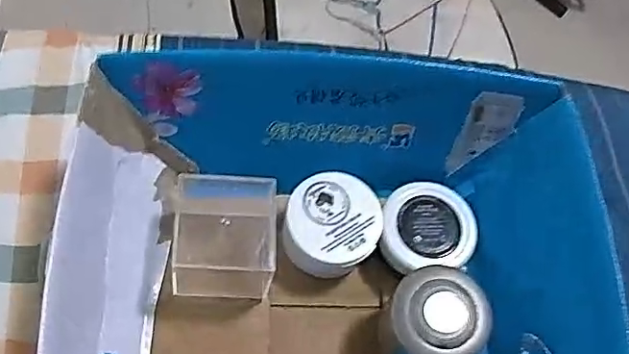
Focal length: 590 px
### Imagine sliding the silver tin @ <440, 323> to where the white jar @ <331, 220> is: how far left/right, up/down and forward/back does it go, by the camera's axes?
63 millimetres left, 65 millimetres up, 48 millimetres forward

### From this view, does the white jar @ <331, 220> appear wider than 110 millimetres?
no

### The white jar @ <331, 220>: which way does the black-lidded jar @ <429, 225> have to move to get there, right or left?
left

### Relative to the photo, should the silver tin @ <440, 323> be pushed down or up so it arrives at the black-lidded jar @ <429, 225>?
up

